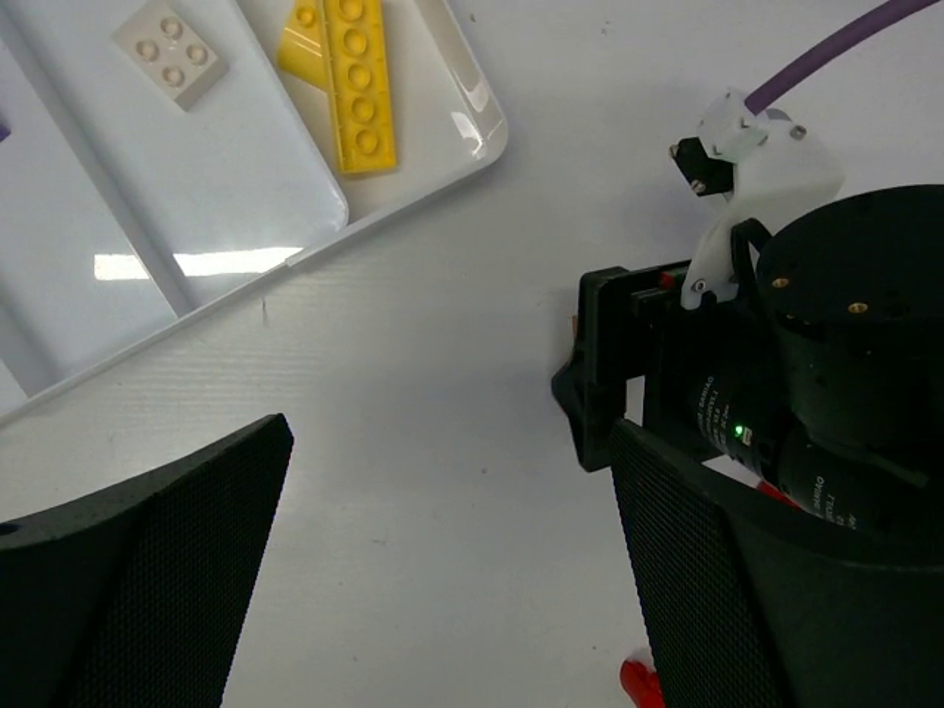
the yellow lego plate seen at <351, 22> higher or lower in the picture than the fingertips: Higher.
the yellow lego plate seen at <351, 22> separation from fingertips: 23.9 centimeters.
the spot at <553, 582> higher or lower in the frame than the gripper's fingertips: Lower.
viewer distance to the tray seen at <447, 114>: 33.0 centimeters.
